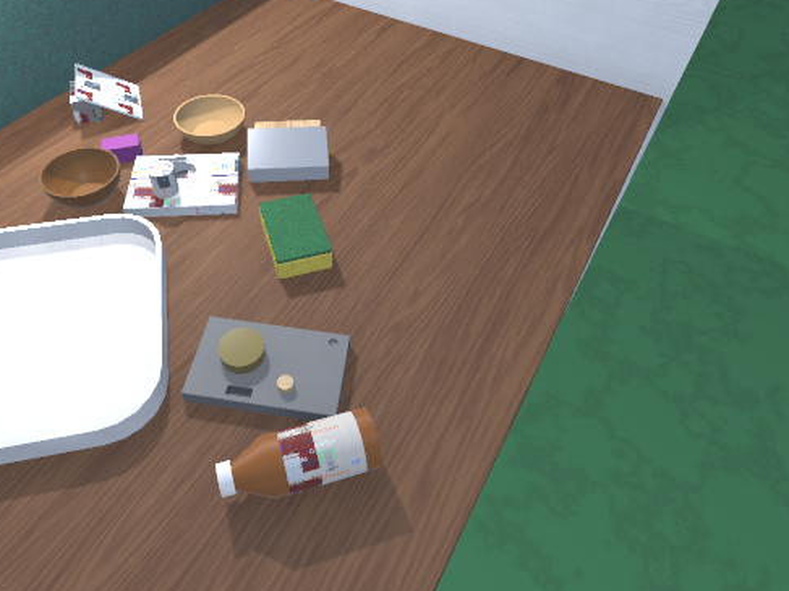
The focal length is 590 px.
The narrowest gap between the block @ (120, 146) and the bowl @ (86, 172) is 0.7 in.
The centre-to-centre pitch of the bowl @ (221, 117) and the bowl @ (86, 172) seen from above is 8.3 in.
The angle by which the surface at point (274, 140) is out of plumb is 75 degrees.
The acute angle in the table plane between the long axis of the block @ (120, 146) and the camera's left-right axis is 20 degrees.
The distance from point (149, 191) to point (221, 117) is 7.9 in.
